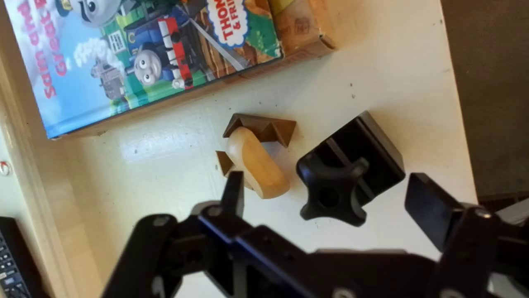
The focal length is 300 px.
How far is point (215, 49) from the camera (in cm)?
21.9
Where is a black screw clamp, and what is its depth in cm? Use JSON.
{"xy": [351, 168], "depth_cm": 15.9}
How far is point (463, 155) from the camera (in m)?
0.23
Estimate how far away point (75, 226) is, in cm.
39.6
